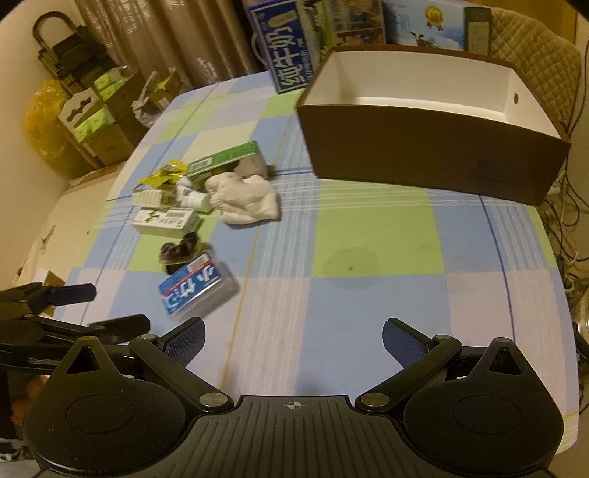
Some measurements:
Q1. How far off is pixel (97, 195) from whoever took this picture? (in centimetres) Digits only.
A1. 112.4

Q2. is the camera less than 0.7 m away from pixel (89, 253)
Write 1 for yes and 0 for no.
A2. 1

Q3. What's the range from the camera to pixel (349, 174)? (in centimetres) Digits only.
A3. 36.1

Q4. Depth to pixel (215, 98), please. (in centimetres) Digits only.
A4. 64.0

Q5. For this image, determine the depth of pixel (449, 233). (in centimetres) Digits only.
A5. 29.1

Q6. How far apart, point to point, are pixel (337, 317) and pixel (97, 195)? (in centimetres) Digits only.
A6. 139.3

